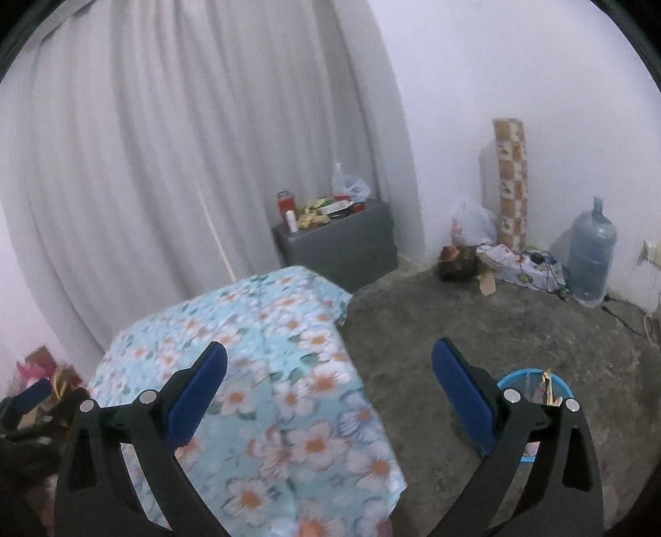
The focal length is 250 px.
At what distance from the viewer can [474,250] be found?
45.72 inches

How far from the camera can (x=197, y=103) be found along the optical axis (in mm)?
881

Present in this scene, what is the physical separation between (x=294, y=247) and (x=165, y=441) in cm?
106.9

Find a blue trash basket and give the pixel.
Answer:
(556,382)

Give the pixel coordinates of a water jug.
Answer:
(591,256)

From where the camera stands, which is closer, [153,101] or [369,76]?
[153,101]

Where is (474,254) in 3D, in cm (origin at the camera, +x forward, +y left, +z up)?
(113.3, -73.6, 10.0)

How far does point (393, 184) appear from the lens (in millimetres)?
1340

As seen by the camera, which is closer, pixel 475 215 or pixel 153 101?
pixel 153 101

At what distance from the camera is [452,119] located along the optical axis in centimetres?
108.7

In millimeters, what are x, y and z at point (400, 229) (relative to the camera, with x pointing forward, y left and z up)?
(1446, -425, 263)

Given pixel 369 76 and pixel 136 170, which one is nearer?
pixel 136 170

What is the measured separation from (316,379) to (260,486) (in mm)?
165

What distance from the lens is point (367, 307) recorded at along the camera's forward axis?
4.025 ft

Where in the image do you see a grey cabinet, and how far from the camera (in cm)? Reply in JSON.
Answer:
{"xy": [343, 244], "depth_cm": 121.2}

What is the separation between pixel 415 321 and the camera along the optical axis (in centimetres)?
105.0

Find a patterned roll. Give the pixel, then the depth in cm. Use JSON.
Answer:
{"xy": [512, 182], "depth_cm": 96.7}

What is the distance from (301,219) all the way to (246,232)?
28.7 centimetres

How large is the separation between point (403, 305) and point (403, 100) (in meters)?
0.99

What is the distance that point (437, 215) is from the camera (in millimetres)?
1278

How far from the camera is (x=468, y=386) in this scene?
0.235 feet
